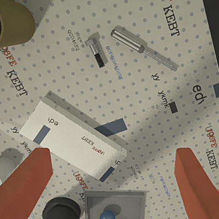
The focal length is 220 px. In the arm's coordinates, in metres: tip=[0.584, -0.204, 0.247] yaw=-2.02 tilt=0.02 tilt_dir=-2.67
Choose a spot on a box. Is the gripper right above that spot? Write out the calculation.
Box: pixel (73, 140)
Where the gripper would land: (122, 65)
Error right in the picture ≈ -0.103 m
Error up in the picture ≈ -0.147 m
Picture right, in the arm's axes = (cos(yaw), sin(yaw)) = (cos(-2.02), sin(-2.02)) = (-0.434, -0.901)
Picture up, in the arm's axes = (-sin(yaw), cos(yaw)) = (0.901, -0.434)
Move = error right * picture right + error up * picture up = -0.103 * (-0.434, -0.901) + (-0.147) * (0.901, -0.434) = (-0.088, 0.157) m
Target = tip + move = (0.584, -0.204) + (-0.088, 0.157) = (0.496, -0.047) m
Distance to move = sqrt((-0.088)^2 + 0.157^2) = 0.180 m
Lined up (within 0.02 m)? 0.180 >= 0.02, so no
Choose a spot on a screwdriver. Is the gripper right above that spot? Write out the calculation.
Screwdriver: pixel (136, 46)
Where the gripper would land: (122, 65)
Error right in the picture ≈ 0.025 m
Error up in the picture ≈ 0.035 m
Picture right, in the arm's axes = (cos(yaw), sin(yaw)) = (cos(-2.02), sin(-2.02)) = (-0.434, -0.901)
Picture up, in the arm's axes = (-sin(yaw), cos(yaw)) = (0.901, -0.434)
Move = error right * picture right + error up * picture up = 0.025 * (-0.434, -0.901) + 0.035 * (0.901, -0.434) = (0.021, -0.038) m
Target = tip + move = (0.584, -0.204) + (0.021, -0.038) = (0.605, -0.242) m
Distance to move = sqrt(0.021^2 + (-0.038)^2) = 0.043 m
Lined up (within 0.02 m)? 0.043 >= 0.02, so no
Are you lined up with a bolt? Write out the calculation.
Bolt: pixel (94, 51)
Where the gripper would land: (122, 65)
Error right in the picture ≈ -0.050 m
Error up in the picture ≈ 0.028 m
Picture right, in the arm's axes = (cos(yaw), sin(yaw)) = (cos(-2.02), sin(-2.02)) = (-0.434, -0.901)
Picture up, in the arm's axes = (-sin(yaw), cos(yaw)) = (0.901, -0.434)
Move = error right * picture right + error up * picture up = -0.050 * (-0.434, -0.901) + 0.028 * (0.901, -0.434) = (0.047, 0.033) m
Target = tip + move = (0.584, -0.204) + (0.047, 0.033) = (0.631, -0.171) m
Distance to move = sqrt(0.047^2 + 0.033^2) = 0.057 m
Lined up (within 0.02 m)? 0.057 >= 0.02, so no
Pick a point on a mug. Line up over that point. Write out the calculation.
Mug: pixel (12, 24)
Where the gripper would land: (122, 65)
Error right in the picture ≈ -0.155 m
Error up in the picture ≈ 0.073 m
Picture right, in the arm's axes = (cos(yaw), sin(yaw)) = (cos(-2.02), sin(-2.02)) = (-0.434, -0.901)
Picture up, in the arm's axes = (-sin(yaw), cos(yaw)) = (0.901, -0.434)
Move = error right * picture right + error up * picture up = -0.155 * (-0.434, -0.901) + 0.073 * (0.901, -0.434) = (0.133, 0.108) m
Target = tip + move = (0.584, -0.204) + (0.133, 0.108) = (0.717, -0.096) m
Distance to move = sqrt(0.133^2 + 0.108^2) = 0.171 m
Lined up before the move (within 0.02 m)? 0.171 >= 0.02, so no
